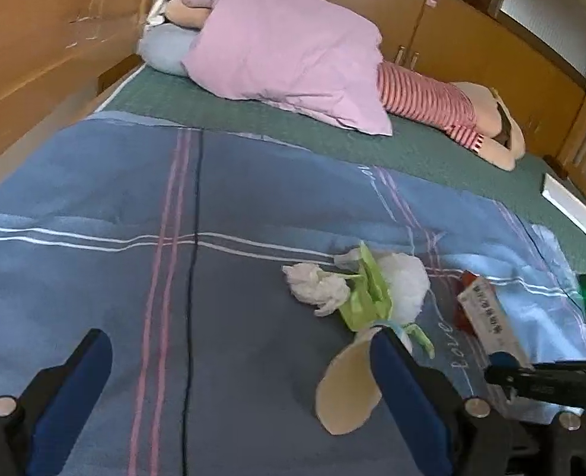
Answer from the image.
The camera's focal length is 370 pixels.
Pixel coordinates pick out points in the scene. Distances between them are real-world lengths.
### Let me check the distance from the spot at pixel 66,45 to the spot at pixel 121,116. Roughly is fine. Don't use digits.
sixteen centimetres

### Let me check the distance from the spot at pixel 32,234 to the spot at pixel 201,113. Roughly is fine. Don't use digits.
forty centimetres

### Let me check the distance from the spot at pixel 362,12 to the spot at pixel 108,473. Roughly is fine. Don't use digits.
one hundred forty centimetres

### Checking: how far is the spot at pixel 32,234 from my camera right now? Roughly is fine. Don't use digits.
twenty-nine centimetres

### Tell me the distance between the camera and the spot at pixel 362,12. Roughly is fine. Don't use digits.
one hundred twelve centimetres

